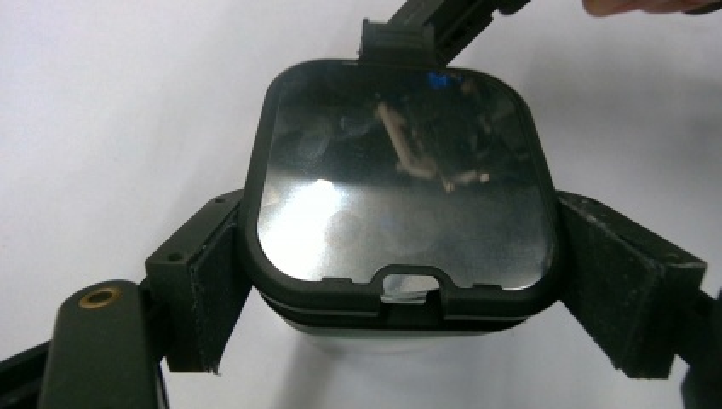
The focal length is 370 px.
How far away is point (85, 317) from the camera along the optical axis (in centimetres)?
6.0

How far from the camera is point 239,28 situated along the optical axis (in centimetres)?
23.1

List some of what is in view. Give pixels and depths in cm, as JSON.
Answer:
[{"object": "lid", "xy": [401, 190], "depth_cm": 8.1}]

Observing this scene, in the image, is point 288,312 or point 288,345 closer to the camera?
point 288,312

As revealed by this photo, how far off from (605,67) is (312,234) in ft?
0.813

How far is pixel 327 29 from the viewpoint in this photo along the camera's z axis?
23.5 centimetres

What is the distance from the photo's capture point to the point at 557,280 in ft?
0.248

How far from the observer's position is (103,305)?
63mm

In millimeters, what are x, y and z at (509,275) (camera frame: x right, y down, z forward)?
(30, 14, 74)

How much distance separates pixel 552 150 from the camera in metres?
0.206

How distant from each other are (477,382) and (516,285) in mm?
103

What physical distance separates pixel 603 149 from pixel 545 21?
101 mm

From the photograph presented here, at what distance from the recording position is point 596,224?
77 millimetres

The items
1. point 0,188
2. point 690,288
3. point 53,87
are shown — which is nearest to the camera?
point 690,288

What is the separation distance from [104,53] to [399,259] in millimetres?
236

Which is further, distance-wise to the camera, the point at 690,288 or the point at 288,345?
the point at 288,345

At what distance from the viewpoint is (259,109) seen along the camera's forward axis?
207 mm

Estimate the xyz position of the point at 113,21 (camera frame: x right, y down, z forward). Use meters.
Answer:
(-0.154, -0.114, 0.227)
